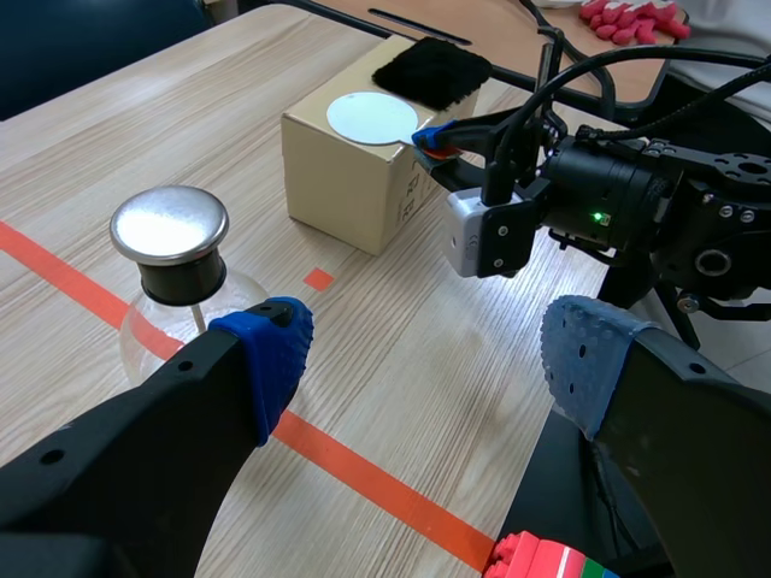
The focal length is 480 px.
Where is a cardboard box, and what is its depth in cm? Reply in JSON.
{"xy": [354, 192], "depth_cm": 37.5}
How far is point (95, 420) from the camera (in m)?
0.074
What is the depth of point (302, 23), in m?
0.677
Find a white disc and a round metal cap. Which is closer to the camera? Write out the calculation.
White disc: at (365, 117), depth ≈ 36.0 cm
Round metal cap: at (166, 225), depth ≈ 20.7 cm
Comparison: 20.7 < 36.0
Closer: round metal cap
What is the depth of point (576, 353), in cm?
11.7
